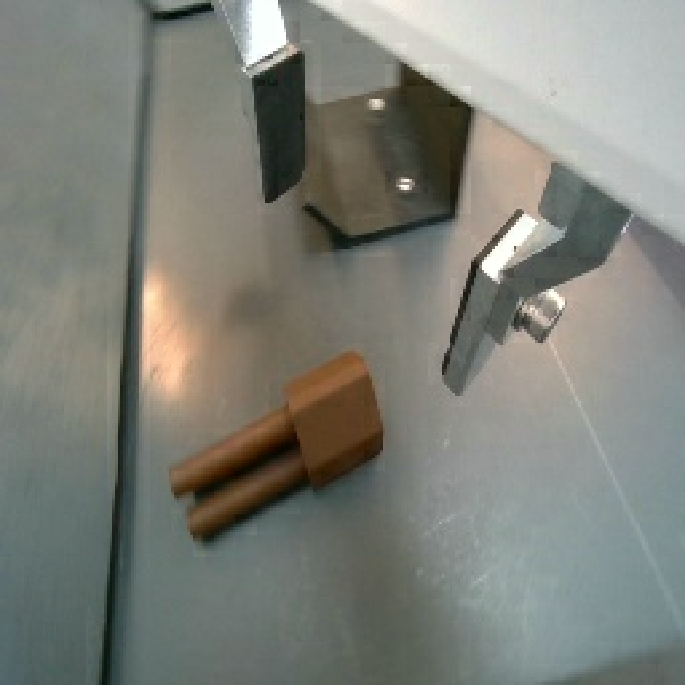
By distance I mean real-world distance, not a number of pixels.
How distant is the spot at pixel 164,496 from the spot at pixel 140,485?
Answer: About 15 mm
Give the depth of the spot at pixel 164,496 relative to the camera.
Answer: About 220 mm
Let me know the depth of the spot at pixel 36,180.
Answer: About 258 mm
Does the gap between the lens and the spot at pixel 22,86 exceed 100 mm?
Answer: Yes
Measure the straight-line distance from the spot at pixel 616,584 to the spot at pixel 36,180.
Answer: About 359 mm
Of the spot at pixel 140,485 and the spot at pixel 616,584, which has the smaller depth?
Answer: The spot at pixel 616,584
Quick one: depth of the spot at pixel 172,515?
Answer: About 216 mm
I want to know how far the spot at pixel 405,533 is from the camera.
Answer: About 205 mm
